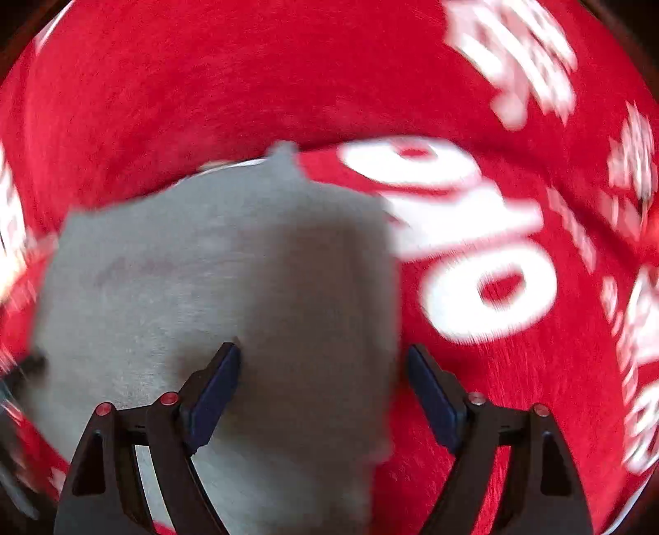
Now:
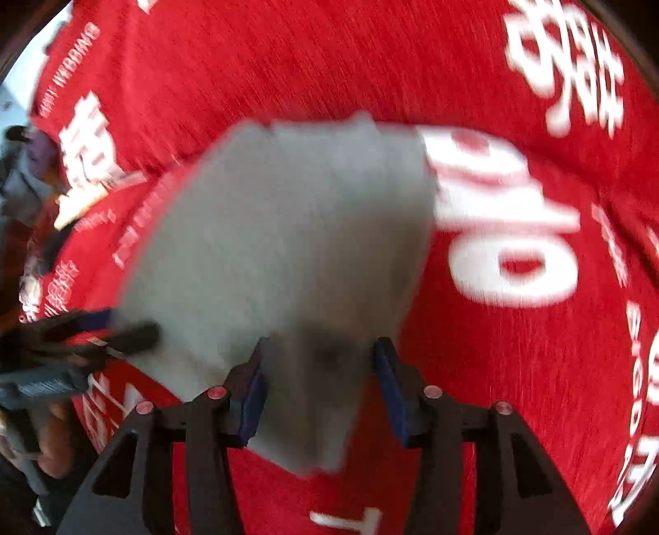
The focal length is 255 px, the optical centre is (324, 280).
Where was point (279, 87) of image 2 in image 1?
[185, 117]
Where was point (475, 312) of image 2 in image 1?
[466, 356]
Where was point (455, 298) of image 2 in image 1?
[441, 346]
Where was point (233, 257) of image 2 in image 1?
[160, 348]
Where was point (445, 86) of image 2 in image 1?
[384, 90]
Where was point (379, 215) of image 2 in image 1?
[329, 263]
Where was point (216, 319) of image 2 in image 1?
hidden
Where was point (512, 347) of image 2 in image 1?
[512, 379]
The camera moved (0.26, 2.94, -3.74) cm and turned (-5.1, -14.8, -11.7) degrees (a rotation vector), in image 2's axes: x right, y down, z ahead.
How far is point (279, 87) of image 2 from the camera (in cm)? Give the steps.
In image 1: (185, 117)
Lens distortion: too large to triangulate
Estimated depth ~ 19.4 cm
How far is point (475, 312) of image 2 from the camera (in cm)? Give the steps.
In image 1: (466, 356)
Lens distortion: too large to triangulate
Estimated depth ~ 13.6 cm
